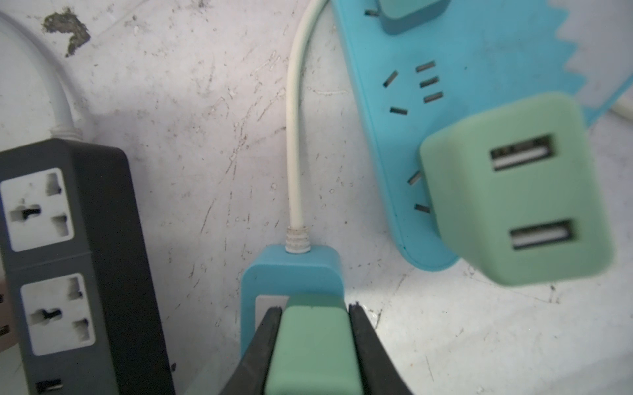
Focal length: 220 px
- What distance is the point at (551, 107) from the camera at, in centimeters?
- The depth is 4.8 cm.
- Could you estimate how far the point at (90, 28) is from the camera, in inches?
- That's 5.5 in.
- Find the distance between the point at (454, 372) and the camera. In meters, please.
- 0.129 m or so.
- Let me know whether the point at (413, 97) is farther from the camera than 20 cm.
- no
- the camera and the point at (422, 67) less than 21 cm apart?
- yes
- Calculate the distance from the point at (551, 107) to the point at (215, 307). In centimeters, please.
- ~16.6 cm
